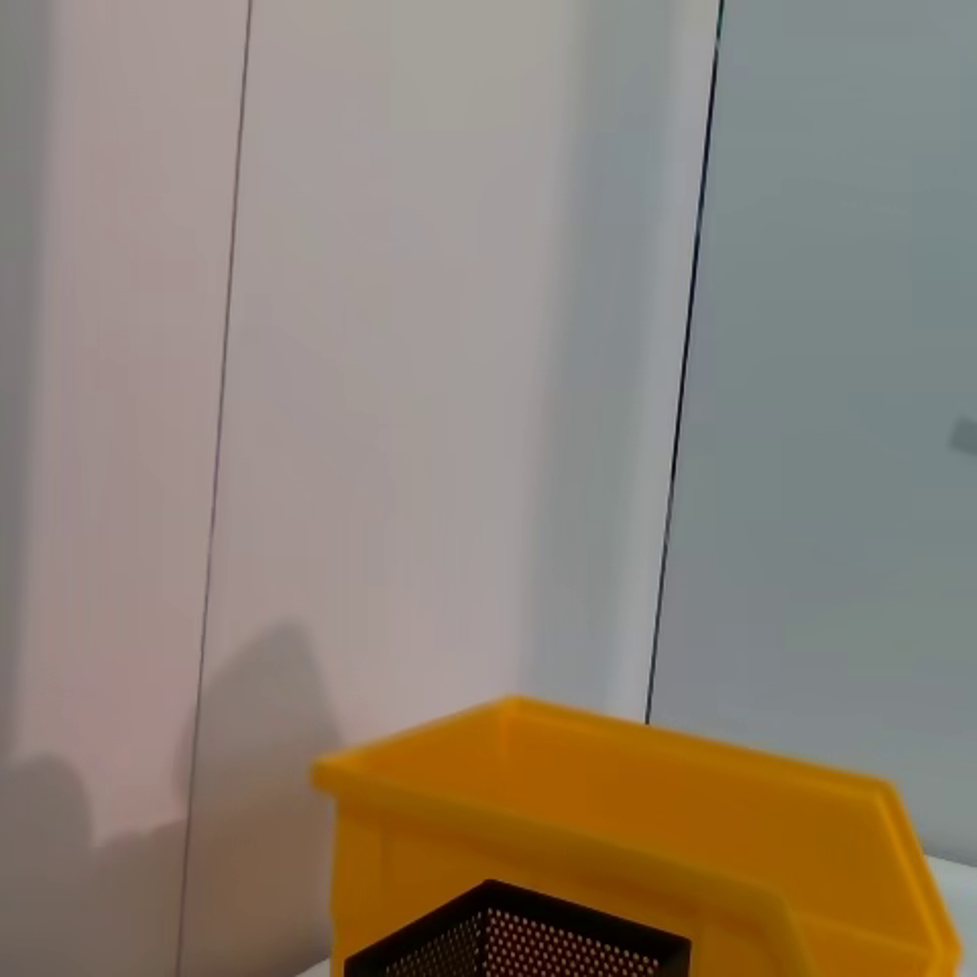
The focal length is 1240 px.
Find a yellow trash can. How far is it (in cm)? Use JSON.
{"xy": [631, 815], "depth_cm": 53.3}
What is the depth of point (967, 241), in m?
0.76
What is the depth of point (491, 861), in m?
0.42
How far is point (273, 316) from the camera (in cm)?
50.5
